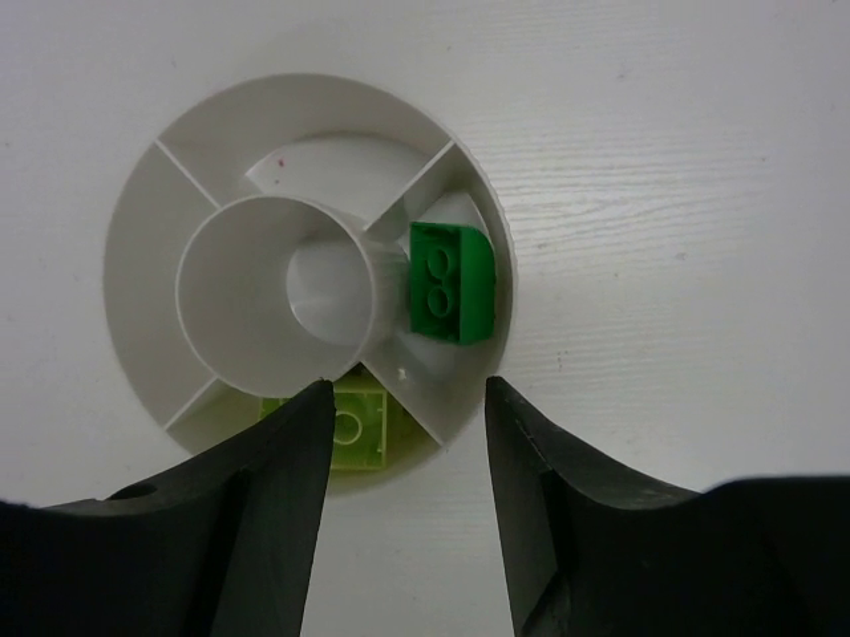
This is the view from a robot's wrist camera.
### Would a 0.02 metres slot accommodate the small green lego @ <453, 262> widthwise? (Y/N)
N

